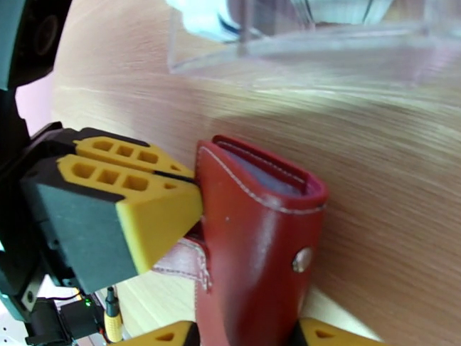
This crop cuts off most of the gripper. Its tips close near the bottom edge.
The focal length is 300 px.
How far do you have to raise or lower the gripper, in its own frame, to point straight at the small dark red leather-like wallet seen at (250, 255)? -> up by 3.0 cm
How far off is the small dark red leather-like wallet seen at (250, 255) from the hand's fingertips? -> 3.0 cm
